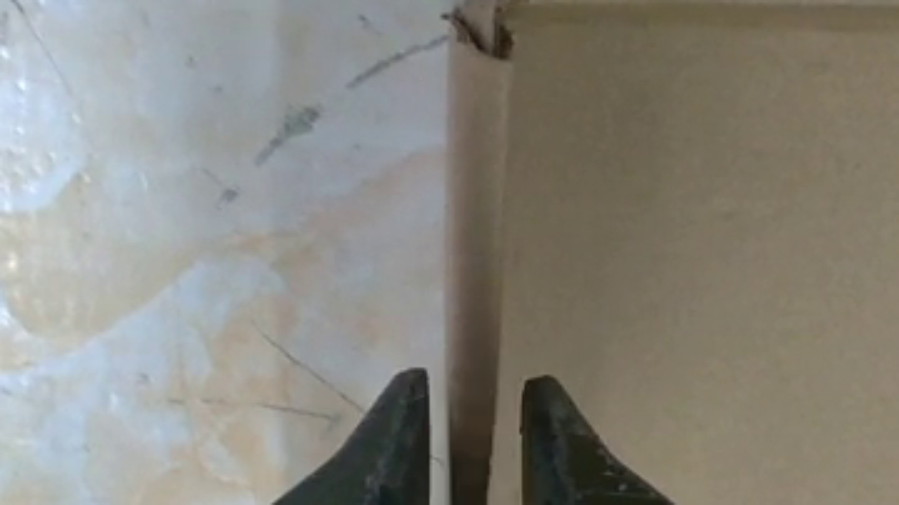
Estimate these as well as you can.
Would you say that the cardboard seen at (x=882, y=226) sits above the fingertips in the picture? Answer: yes
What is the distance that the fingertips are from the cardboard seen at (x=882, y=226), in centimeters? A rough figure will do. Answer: 8
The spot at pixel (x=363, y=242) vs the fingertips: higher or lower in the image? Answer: higher
